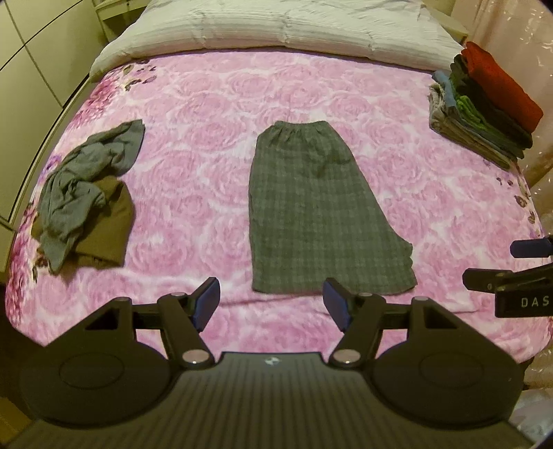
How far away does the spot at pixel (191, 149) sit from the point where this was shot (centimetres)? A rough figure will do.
54
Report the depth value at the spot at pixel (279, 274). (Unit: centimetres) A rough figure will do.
42
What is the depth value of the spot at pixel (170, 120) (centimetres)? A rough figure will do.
58
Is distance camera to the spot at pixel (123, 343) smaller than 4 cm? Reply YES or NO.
NO
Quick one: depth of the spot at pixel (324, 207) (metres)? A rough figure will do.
0.48
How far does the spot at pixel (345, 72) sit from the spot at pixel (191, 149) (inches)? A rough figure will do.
21
